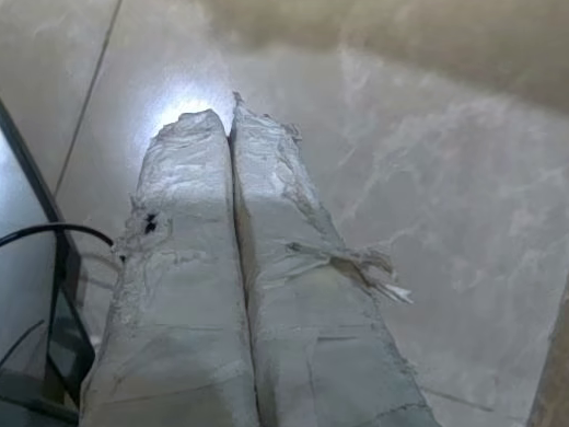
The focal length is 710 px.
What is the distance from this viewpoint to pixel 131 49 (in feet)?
2.604

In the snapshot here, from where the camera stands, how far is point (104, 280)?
794 mm

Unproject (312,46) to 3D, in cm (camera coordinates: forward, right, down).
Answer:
(82.9, 2.9, -19.6)

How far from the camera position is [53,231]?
559 mm

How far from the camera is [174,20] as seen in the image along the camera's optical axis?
80.2 centimetres

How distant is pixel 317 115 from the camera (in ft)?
2.722

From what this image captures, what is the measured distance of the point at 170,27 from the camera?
80.1 centimetres

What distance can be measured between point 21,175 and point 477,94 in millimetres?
552

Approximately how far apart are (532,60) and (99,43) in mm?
509

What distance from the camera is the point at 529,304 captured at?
870 mm

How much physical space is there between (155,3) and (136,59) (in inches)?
2.77

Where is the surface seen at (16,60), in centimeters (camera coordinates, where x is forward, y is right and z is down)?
(77.2, -31.2, -17.8)

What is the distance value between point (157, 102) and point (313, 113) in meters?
0.183

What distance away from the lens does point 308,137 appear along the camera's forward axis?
836 millimetres

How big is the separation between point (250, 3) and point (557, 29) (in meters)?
0.364

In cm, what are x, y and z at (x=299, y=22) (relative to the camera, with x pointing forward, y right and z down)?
(82.7, 1.4, -22.5)

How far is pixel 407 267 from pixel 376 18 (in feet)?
0.964

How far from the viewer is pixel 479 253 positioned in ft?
2.823
